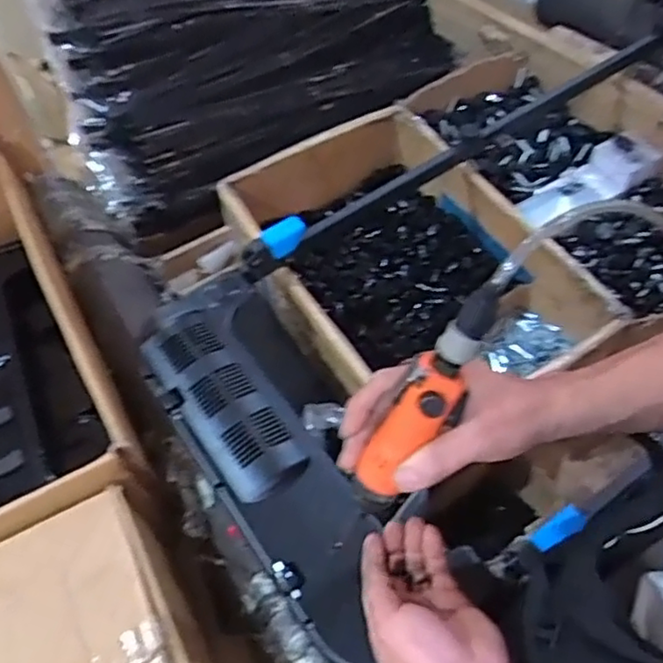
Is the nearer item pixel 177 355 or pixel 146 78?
pixel 177 355

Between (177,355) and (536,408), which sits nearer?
(536,408)

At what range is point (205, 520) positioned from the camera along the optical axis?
0.691 meters

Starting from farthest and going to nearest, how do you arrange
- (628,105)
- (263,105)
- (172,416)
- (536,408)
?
(263,105) → (628,105) → (172,416) → (536,408)

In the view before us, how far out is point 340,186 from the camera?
3.625 feet

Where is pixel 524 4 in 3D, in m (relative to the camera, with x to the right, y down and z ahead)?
(0.418, -0.706, 1.403)

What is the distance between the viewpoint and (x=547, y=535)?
23.47 inches

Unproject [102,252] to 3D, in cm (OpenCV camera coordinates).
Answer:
(-31.8, -11.0, 90.0)

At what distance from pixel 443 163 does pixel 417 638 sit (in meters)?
0.672

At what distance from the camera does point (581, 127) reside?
3.725 ft

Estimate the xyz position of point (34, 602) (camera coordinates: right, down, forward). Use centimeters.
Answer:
(-27.4, 25.0, 60.0)

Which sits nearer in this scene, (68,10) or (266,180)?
(266,180)

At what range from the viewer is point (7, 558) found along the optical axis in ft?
2.008

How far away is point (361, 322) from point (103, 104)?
1007 mm

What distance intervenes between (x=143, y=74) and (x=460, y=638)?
58.46 inches

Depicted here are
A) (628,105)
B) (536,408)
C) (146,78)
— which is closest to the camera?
(536,408)

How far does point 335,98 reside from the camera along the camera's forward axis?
6.054 feet

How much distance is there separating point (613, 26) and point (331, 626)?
51.46 inches

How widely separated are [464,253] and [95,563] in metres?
0.694

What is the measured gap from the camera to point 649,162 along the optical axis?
1.050 meters

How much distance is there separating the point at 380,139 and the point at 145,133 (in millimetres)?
846

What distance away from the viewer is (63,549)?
2.007 feet

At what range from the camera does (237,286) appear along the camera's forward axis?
807 mm
